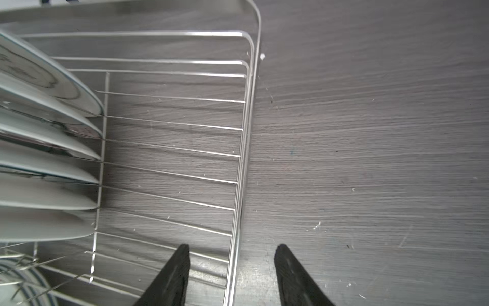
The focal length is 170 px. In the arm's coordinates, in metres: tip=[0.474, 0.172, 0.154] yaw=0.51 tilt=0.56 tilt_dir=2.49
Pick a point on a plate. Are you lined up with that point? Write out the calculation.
Plate: pixel (53, 228)
Going straight down, the gripper lands at: (257, 200)
Gap right in the picture ≈ -0.207 m
Gap up in the picture ≈ -0.018 m
Picture right, in the arm's axes = (cos(yaw), sin(yaw)) = (cos(0.51), sin(0.51)) = (0.873, 0.488)
Picture up, in the arm's axes = (-sin(yaw), cos(yaw)) = (-0.488, 0.873)
Move = gap right · picture right + gap up · picture up = -0.207 · (0.873, 0.488) + (-0.018) · (-0.488, 0.873) = (-0.172, -0.117) m
Goal = tip + move = (0.474, 0.172) + (-0.172, -0.117) = (0.302, 0.055) m
Length of the move = √((-0.172)² + (-0.117)²) = 0.208 m
Lined up (within 0.02 m)? 0.208 ≥ 0.02, so no
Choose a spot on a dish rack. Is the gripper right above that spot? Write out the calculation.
Dish rack: pixel (95, 256)
Going straight down, the gripper lands at: (257, 200)
Gap right in the picture ≈ -0.256 m
Gap up in the picture ≈ -0.093 m
Picture right, in the arm's axes = (cos(yaw), sin(yaw)) = (cos(0.51), sin(0.51)) = (0.873, 0.488)
Picture up, in the arm's axes = (-sin(yaw), cos(yaw)) = (-0.488, 0.873)
Move = gap right · picture right + gap up · picture up = -0.256 · (0.873, 0.488) + (-0.093) · (-0.488, 0.873) = (-0.178, -0.206) m
Goal = tip + move = (0.474, 0.172) + (-0.178, -0.206) = (0.296, -0.034) m
Length of the move = √((-0.178)² + (-0.206)²) = 0.272 m
Lined up (within 0.02 m)? 0.272 ≥ 0.02, so no
